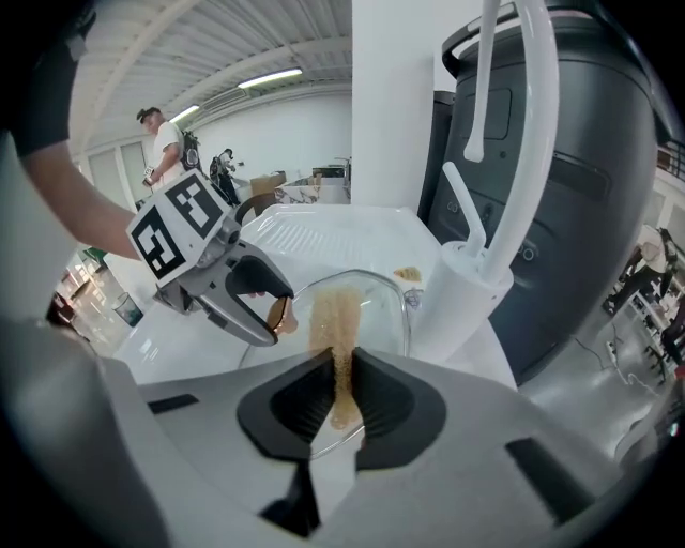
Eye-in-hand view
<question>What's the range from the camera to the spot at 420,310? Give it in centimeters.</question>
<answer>Maybe 13.7 cm.</answer>
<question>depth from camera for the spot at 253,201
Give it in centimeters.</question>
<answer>133.8 cm.</answer>
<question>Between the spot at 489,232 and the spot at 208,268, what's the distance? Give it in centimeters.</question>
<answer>49.3 cm or so.</answer>
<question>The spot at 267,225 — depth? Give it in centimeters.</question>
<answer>Depth: 44.2 cm.</answer>
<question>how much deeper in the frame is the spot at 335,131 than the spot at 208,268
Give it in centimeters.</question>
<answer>Depth difference is 302.6 cm.</answer>
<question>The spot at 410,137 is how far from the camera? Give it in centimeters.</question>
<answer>Estimated at 38.9 cm.</answer>
